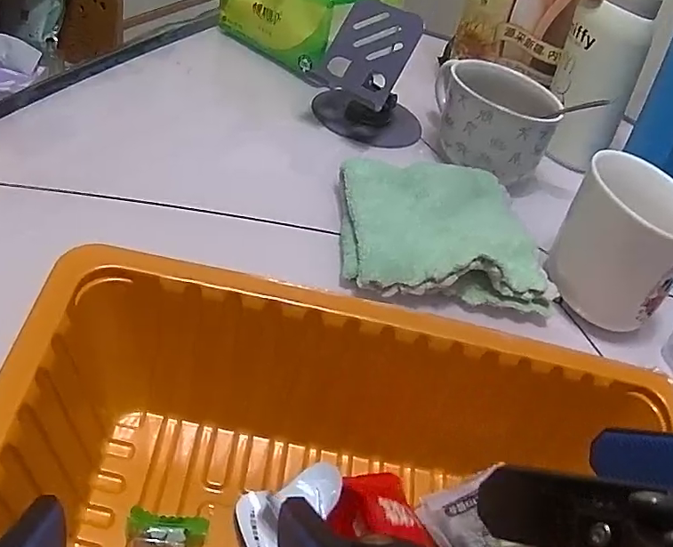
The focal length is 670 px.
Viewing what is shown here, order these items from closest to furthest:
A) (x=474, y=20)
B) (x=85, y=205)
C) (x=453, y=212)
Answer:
(x=85, y=205)
(x=453, y=212)
(x=474, y=20)

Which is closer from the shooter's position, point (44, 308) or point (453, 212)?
point (44, 308)

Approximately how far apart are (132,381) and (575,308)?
268mm

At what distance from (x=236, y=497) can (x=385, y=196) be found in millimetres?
211

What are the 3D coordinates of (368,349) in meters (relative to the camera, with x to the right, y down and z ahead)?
(0.013, 0.029, 0.260)

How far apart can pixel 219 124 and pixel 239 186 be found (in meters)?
0.078

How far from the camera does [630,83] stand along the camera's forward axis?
49.1cm

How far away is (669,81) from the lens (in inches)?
16.62

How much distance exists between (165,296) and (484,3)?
1.413ft

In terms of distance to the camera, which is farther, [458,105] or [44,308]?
[458,105]

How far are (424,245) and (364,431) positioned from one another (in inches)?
5.05

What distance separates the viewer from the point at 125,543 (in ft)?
0.744

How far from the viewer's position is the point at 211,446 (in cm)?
27.0

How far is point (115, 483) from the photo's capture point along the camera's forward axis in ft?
0.803

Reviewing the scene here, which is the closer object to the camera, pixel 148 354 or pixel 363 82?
pixel 148 354

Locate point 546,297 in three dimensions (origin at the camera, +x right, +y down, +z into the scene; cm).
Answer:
(12.4, 1.1, 37.6)

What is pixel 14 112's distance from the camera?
17.02 inches

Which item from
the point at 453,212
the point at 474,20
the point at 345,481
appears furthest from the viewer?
the point at 474,20

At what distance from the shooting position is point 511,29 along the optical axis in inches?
21.92

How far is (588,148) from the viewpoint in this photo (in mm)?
527

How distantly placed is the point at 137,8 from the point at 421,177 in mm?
853

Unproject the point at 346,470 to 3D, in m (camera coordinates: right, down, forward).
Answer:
(0.006, 0.083, 0.278)

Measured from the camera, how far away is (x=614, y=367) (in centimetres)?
27.2
